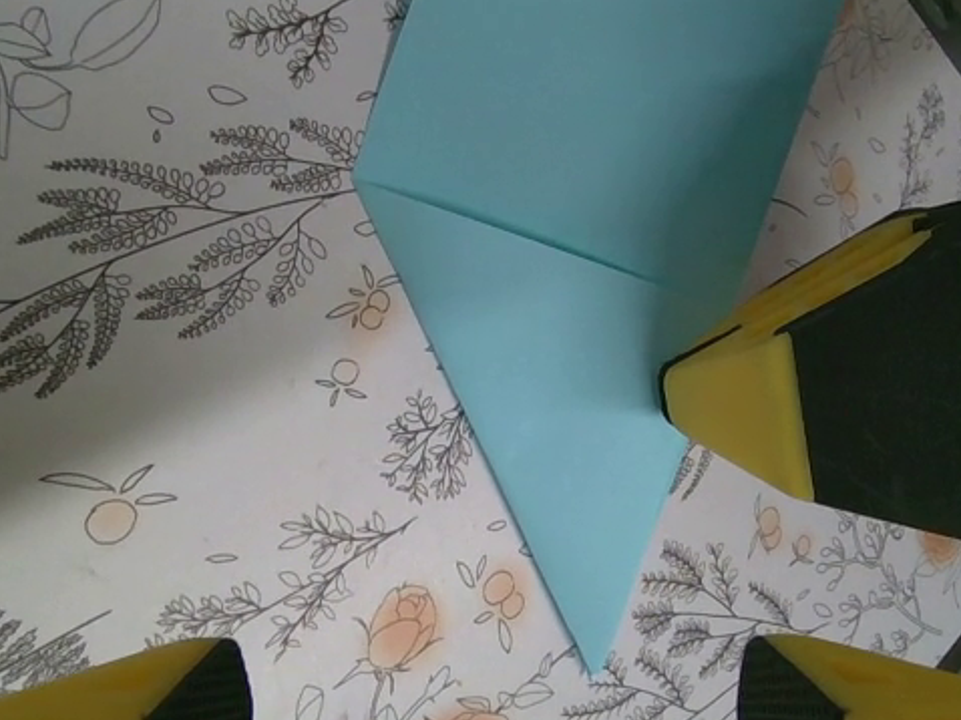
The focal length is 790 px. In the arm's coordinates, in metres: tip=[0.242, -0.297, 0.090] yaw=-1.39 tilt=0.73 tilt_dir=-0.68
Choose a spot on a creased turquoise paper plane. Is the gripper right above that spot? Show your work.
Creased turquoise paper plane: at (598, 83)
Going straight down, the gripper lands at: (281, 561)
Gap right in the picture ≈ 0.076 m
Gap up in the picture ≈ 0.106 m
Picture right, in the arm's axes = (cos(yaw), sin(yaw)) = (cos(-1.39), sin(-1.39)) = (0.180, -0.984)
Picture up, in the arm's axes = (-sin(yaw), cos(yaw)) = (0.984, 0.180)
Move = gap right × picture right + gap up × picture up = 0.076 × (0.180, -0.984) + 0.106 × (0.984, 0.180) = (0.118, -0.056) m
New position = tip + move = (0.242, -0.297) + (0.118, -0.056) = (0.360, -0.353) m
Length of the move = √(0.118² + (-0.056)²) = 0.131 m
Lined up (within 0.02 m)? 0.131 ≥ 0.02, so no
